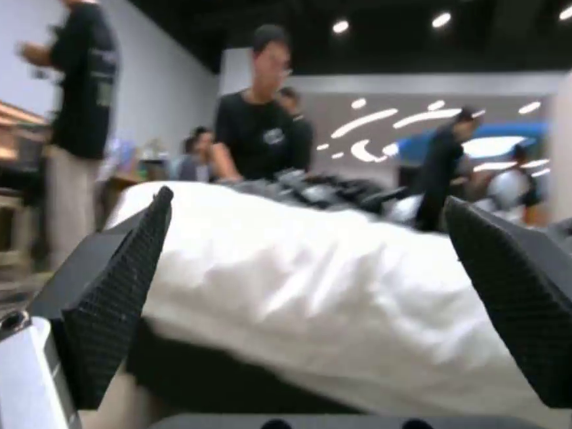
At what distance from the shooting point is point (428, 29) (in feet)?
15.52

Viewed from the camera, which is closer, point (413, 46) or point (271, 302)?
point (271, 302)

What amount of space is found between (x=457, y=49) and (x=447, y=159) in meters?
2.89

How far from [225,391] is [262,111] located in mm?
1144

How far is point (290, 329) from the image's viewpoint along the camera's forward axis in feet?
1.65

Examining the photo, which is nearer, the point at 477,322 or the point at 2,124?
the point at 477,322

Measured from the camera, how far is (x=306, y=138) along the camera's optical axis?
1609mm

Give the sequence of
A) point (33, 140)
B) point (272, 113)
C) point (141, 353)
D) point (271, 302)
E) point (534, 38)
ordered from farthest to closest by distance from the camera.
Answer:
point (534, 38) → point (33, 140) → point (272, 113) → point (141, 353) → point (271, 302)

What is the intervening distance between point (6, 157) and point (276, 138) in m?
1.64

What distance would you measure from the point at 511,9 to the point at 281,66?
13.039 ft

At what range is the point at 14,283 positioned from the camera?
5.273 ft

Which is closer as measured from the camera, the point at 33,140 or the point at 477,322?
the point at 477,322

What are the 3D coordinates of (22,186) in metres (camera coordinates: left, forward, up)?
(1.608, 1.934, 0.128)

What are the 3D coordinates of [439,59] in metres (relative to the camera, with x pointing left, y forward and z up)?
(-2.289, 4.724, 1.735)

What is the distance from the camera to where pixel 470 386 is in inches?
16.14

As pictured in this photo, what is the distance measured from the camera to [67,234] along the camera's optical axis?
1.73 meters

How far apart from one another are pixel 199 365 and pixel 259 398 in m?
0.14

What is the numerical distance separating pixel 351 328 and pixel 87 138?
6.005 feet

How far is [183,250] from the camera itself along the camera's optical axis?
0.59 m

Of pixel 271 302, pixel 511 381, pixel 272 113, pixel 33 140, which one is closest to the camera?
pixel 511 381

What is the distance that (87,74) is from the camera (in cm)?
174.3

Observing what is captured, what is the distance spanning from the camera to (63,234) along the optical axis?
172.8 centimetres

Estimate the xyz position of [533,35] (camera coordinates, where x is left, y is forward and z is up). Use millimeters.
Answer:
(-3317, 4230, 1798)
